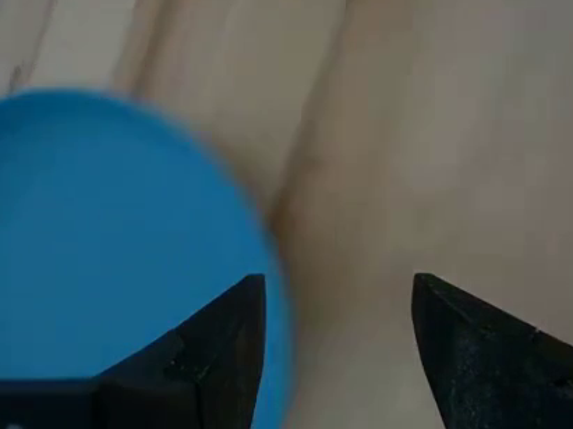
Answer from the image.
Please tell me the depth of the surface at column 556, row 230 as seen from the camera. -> About 0.167 m
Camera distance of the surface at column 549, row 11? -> About 0.167 m
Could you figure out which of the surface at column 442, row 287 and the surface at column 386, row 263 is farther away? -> The surface at column 386, row 263
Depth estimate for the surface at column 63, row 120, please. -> About 0.200 m
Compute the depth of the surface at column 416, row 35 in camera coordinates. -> About 0.179 m
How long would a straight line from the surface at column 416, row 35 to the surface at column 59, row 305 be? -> About 0.196 m
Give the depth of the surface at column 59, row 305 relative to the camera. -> About 0.210 m
